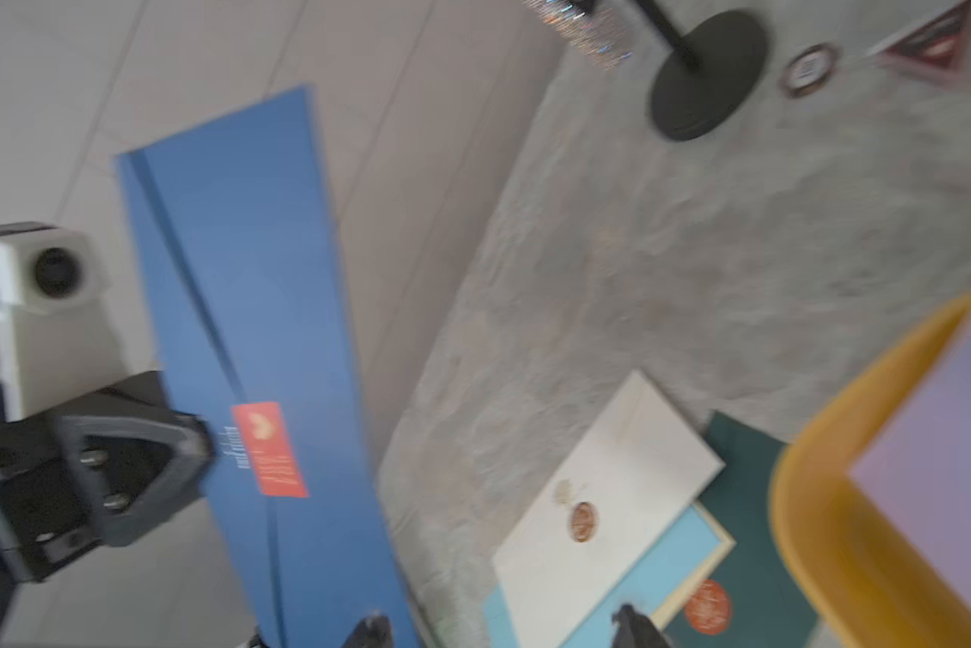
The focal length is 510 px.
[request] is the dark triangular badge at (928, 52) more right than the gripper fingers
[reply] yes
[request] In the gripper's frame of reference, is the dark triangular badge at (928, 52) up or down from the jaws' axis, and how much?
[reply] 10 cm up
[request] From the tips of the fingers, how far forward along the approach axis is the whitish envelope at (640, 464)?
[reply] 26 cm
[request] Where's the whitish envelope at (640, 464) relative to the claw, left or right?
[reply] right
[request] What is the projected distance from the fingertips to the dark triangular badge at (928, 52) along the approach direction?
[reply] 32 cm
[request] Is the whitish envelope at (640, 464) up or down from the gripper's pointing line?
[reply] down
